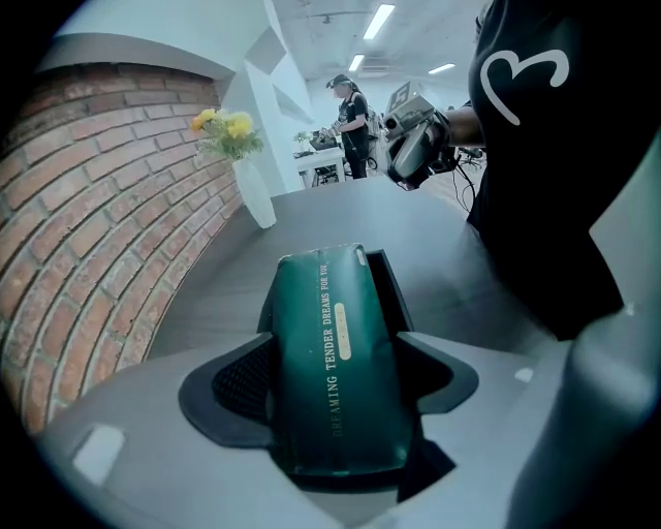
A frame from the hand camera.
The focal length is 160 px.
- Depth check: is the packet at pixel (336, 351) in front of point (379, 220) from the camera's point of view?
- yes
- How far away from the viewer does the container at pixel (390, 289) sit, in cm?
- about 14.4 centimetres
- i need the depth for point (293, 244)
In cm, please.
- about 36.7 centimetres
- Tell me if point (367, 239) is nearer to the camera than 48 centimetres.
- yes
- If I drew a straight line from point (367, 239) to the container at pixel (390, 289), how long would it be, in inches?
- about 8.1 inches
